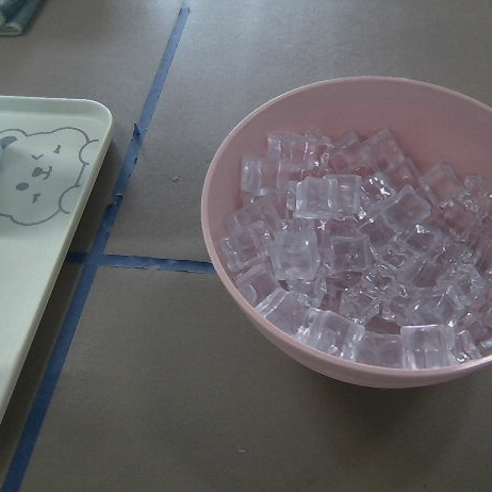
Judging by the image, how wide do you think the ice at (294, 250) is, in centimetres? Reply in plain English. The real-world width of the ice at (294, 250) is close to 2.9 centimetres.
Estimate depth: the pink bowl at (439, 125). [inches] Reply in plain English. In this image, the depth of the pink bowl at (439, 125) is roughly 12.9 inches.
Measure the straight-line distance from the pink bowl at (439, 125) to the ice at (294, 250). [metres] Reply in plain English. The Euclidean distance from the pink bowl at (439, 125) to the ice at (294, 250) measures 0.131 metres.
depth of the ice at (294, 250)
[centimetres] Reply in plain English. The range from the camera to the ice at (294, 250) is 28.9 centimetres.
